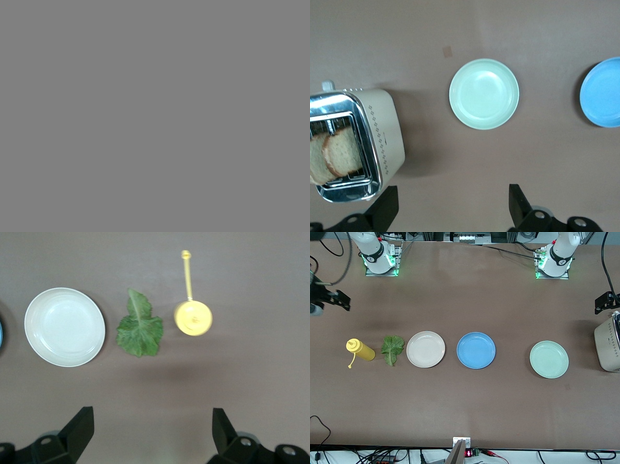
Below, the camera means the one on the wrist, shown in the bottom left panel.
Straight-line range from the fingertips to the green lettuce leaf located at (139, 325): 358 mm.
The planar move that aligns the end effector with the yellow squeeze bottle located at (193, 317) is 59 mm right and 76 mm up.
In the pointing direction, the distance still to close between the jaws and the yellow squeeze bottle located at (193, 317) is 218 mm.
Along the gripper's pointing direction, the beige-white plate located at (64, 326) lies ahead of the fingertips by 360 mm.
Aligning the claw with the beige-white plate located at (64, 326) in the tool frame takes 251 mm left and 52 mm up.
